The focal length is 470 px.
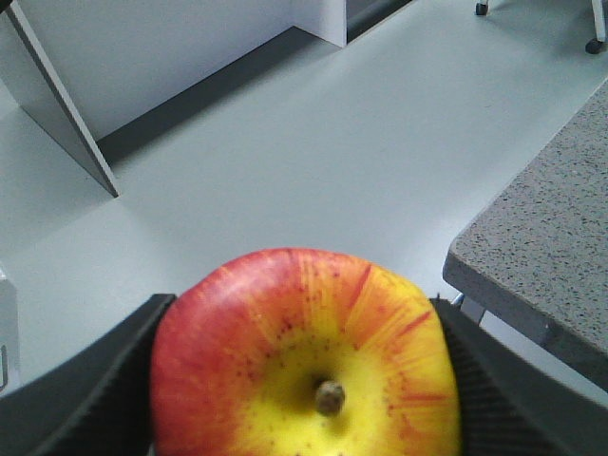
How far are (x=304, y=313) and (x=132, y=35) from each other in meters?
1.794

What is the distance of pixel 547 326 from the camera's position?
1.068 ft

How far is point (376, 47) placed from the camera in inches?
80.18

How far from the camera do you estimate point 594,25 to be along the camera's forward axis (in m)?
2.024

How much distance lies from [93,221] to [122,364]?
158.3 cm

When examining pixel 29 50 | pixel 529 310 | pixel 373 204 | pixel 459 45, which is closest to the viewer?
pixel 529 310

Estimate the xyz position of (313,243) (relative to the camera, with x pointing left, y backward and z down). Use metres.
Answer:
(-0.029, -1.400, 0.094)

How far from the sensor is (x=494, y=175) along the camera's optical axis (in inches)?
60.18

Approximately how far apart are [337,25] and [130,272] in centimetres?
134.7

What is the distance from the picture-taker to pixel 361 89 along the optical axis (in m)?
1.861

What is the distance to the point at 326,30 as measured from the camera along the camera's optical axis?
210.3 cm

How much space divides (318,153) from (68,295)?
35.48 inches

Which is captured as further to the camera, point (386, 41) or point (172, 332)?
point (386, 41)

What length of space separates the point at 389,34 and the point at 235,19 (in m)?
0.678

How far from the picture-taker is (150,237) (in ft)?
4.801

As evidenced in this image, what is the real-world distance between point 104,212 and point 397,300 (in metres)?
1.596

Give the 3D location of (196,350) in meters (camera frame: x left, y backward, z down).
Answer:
(0.020, -0.087, 0.026)

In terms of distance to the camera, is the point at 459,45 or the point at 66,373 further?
the point at 459,45

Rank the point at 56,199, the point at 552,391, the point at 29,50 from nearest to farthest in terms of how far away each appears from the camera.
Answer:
1. the point at 552,391
2. the point at 29,50
3. the point at 56,199

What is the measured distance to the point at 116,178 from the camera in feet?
5.391

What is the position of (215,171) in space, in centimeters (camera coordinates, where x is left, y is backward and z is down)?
(30.9, -162.9, -14.1)

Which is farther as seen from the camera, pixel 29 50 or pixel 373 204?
pixel 373 204

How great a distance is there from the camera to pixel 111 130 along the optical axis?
5.867 ft
